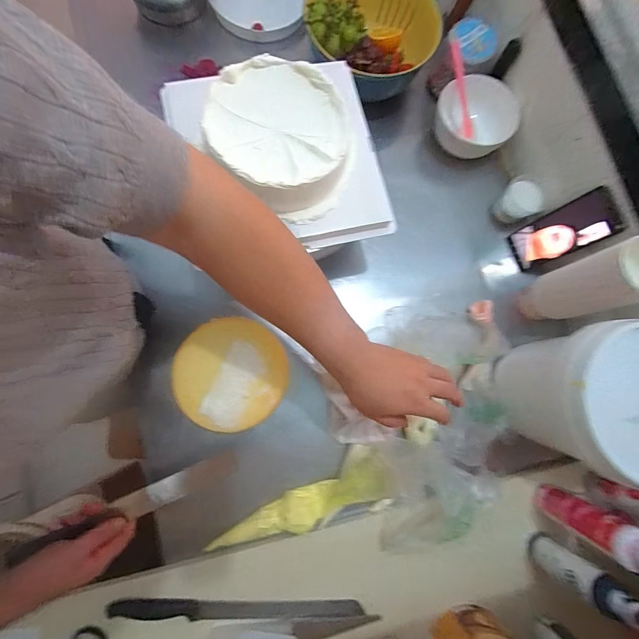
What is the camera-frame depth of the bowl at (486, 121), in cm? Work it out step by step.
Edges: (434, 116), (520, 116)
Actual size across the view ≈ 16.5 cm
Apparent size = 520 - 434 = 86 px
Focal length ≈ 310 px
Distance = focal length · actual size / apparent size = 310 · 16.5 / 86 = 59.5 cm
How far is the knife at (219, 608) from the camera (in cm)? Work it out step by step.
Edges: (105, 608), (365, 610)
Actual size across the view ≈ 37.9 cm
Apparent size = √((365 - 105)² + (610 - 608)²) = 260 px
Distance = focal length · actual size / apparent size = 310 · 37.9 / 260 = 45.2 cm
